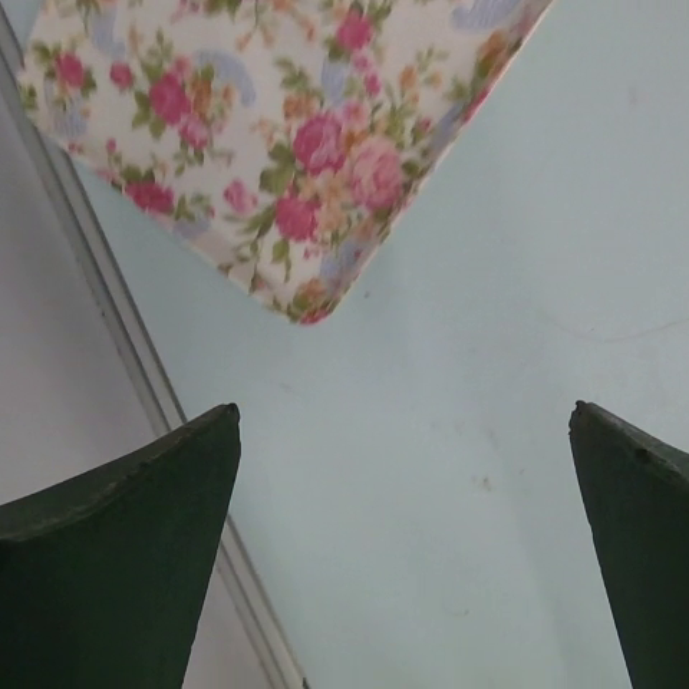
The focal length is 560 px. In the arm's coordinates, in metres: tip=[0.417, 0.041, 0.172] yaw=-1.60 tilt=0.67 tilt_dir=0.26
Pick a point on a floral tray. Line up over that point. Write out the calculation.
Floral tray: pixel (272, 128)
Spot straight below the gripper: (475, 312)
Error right in the picture ≈ -0.107 m
Error up in the picture ≈ 0.095 m
Picture right, in the arm's axes = (cos(yaw), sin(yaw)) = (cos(-1.60), sin(-1.60)) = (-0.029, -1.000)
Picture up, in the arm's axes = (-sin(yaw), cos(yaw)) = (1.000, -0.029)
Move = error right · picture right + error up · picture up = -0.107 · (-0.029, -1.000) + 0.095 · (1.000, -0.029) = (0.098, 0.104) m
New position = tip + move = (0.417, 0.041) + (0.098, 0.104) = (0.515, 0.145) m
Distance to move = √(0.098² + 0.104²) = 0.143 m
Already lined up (within 0.02 m)? 0.143 ≥ 0.02, so no
